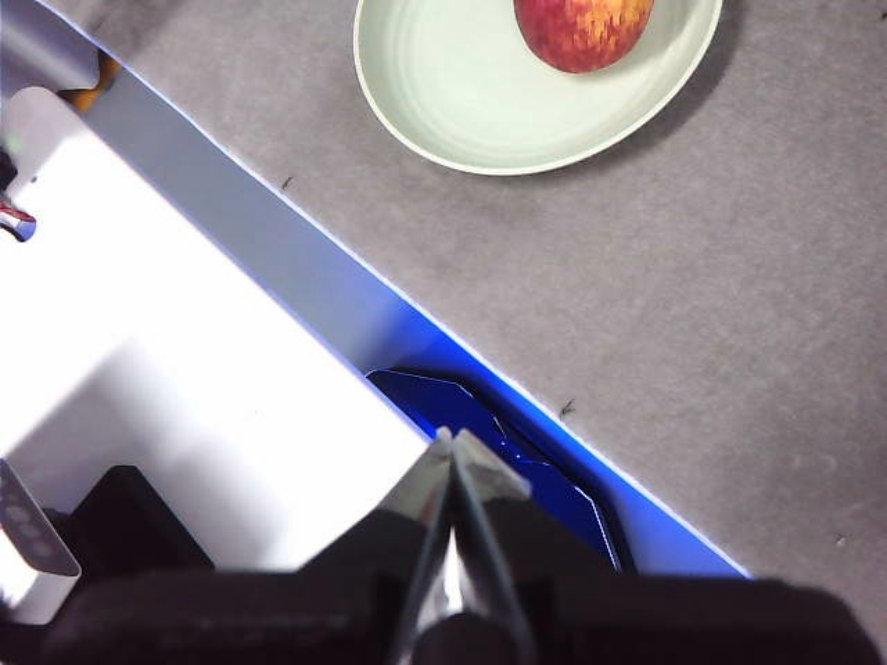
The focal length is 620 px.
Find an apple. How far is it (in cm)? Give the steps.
Position in the image: (581, 28)
Edge pixels: (523, 37), (640, 37)
Size in the image = 640 - 523 = 117 px
Real size ≈ 5.8 cm
Depth = focal length × real size / size in the image = 620 × 5.8 / 117 = 30.7 cm
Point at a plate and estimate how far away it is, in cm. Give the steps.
Position in the image: (456, 96)
Edge pixels: (362, 87), (681, 87)
Size in the image = 681 - 362 = 319 px
Real size ≈ 17.3 cm
Depth = focal length × real size / size in the image = 620 × 17.3 / 319 = 33.6 cm
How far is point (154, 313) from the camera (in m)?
0.40
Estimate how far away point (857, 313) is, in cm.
28.4
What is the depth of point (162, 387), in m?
0.38
